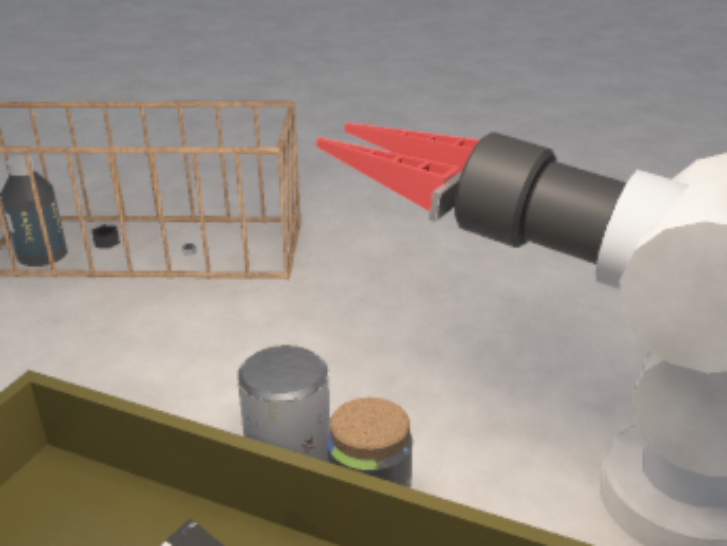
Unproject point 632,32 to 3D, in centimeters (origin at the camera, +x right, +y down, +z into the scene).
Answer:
(57.3, -50.9, 192.3)

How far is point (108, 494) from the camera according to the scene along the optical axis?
2.392ft

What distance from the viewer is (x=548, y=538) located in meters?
0.59

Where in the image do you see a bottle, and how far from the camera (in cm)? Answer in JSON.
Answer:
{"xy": [28, 216], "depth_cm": 104.1}

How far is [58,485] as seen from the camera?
0.74 metres

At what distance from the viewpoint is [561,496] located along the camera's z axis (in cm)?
72.9

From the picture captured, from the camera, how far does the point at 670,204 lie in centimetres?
57.3

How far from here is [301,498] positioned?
671mm

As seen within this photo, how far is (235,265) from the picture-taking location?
107.3cm

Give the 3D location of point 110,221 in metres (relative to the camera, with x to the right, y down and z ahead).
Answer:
(-0.339, -0.069, 1.174)

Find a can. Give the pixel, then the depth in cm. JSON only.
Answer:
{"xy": [286, 398], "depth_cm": 67.5}

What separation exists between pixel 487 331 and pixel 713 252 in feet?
1.40

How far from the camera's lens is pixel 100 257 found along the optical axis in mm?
1094
